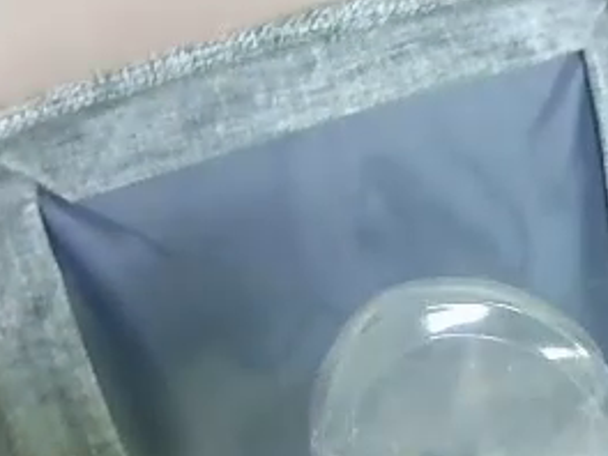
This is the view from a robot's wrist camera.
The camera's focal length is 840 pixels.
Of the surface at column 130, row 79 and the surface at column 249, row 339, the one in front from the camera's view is the surface at column 130, row 79.
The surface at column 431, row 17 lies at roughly 28 centimetres from the camera.
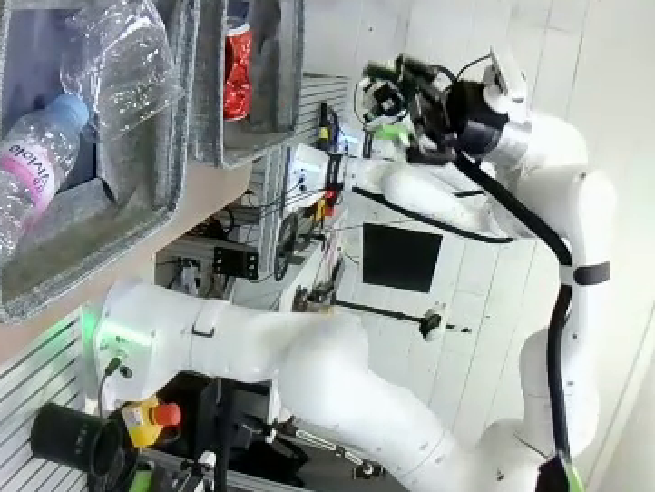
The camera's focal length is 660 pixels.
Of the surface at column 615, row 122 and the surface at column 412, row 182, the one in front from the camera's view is the surface at column 412, row 182.
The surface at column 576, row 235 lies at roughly 79 centimetres from the camera.
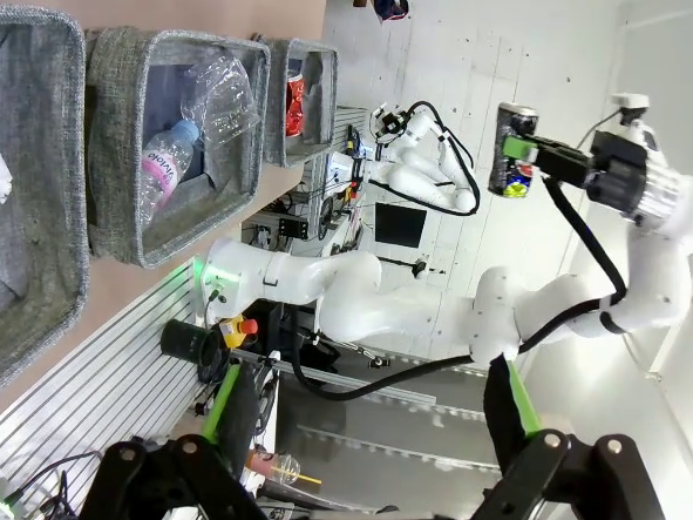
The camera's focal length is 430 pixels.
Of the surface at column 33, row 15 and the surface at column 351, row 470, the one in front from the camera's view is the surface at column 33, row 15.
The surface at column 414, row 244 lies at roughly 318 centimetres from the camera.
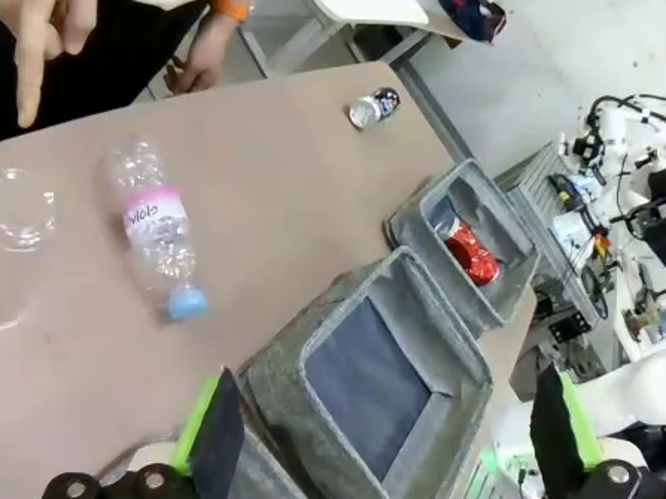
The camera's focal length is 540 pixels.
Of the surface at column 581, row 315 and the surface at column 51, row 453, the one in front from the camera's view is the surface at column 51, row 453.
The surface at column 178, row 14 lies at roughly 61 centimetres from the camera.
